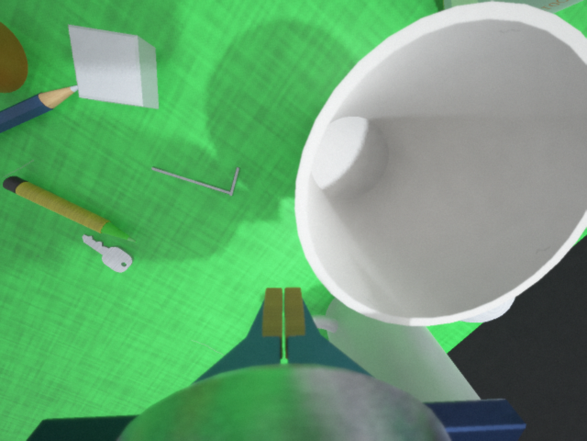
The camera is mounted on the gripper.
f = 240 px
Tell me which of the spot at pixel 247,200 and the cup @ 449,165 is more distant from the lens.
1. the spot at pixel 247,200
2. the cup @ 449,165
1. the spot at pixel 247,200
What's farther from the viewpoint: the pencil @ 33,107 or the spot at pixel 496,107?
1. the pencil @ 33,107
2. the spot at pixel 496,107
1. the pencil @ 33,107
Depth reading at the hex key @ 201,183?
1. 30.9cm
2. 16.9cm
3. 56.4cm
2. 16.9cm
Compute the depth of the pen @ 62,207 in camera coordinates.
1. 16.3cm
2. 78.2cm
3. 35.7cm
1. 16.3cm
